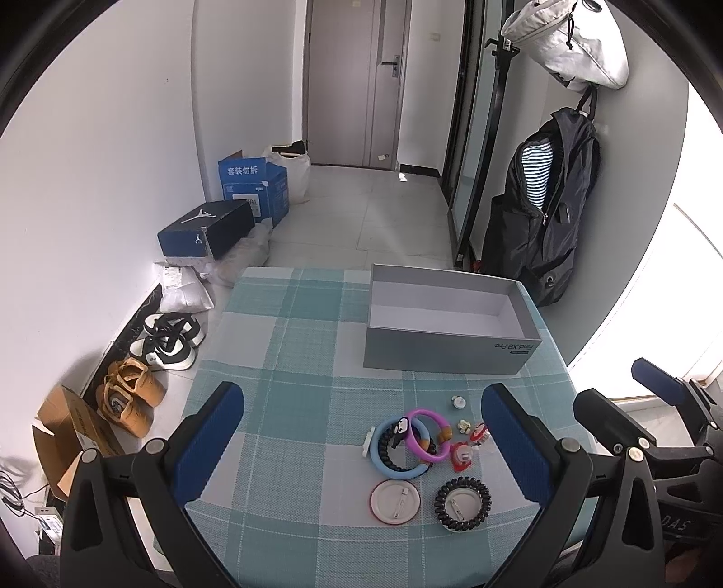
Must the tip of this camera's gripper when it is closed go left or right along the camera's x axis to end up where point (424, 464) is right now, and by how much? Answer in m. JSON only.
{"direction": "right", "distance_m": 0.052}

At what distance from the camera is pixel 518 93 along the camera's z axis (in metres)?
0.619

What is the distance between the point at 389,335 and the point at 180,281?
92.7cm

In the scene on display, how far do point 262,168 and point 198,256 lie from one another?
0.548m

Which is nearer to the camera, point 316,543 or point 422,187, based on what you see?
point 316,543

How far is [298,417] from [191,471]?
189 mm

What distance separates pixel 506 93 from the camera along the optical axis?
695mm

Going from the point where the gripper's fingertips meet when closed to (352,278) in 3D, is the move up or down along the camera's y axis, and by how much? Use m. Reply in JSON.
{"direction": "up", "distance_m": 0.077}

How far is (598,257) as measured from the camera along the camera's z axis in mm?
381

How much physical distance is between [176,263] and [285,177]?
2.455 feet

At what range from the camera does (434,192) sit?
1.913 metres

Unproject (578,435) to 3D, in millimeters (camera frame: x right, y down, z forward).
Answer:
(245, 143, 218)

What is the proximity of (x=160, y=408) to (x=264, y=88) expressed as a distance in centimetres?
188.4

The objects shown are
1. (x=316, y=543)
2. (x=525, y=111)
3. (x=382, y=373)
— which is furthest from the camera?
(x=525, y=111)

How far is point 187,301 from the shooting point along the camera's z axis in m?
0.850

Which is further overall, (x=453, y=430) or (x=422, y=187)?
(x=422, y=187)

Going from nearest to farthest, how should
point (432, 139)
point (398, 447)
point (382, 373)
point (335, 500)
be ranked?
point (335, 500), point (398, 447), point (382, 373), point (432, 139)

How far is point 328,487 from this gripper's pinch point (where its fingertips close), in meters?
0.133

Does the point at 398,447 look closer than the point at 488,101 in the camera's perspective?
Yes

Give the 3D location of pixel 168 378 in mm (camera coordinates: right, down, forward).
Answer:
(-588, 214, 684)

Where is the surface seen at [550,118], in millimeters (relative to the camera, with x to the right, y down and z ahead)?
(507, -508, 483)

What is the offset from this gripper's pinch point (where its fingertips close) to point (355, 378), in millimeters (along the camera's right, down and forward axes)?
(-5, 36, 146)

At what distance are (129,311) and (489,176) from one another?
1445 mm

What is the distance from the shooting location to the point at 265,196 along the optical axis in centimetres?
121.3

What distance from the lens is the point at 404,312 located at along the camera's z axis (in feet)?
1.114

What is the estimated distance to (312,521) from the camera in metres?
0.172

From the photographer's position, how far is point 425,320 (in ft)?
1.093
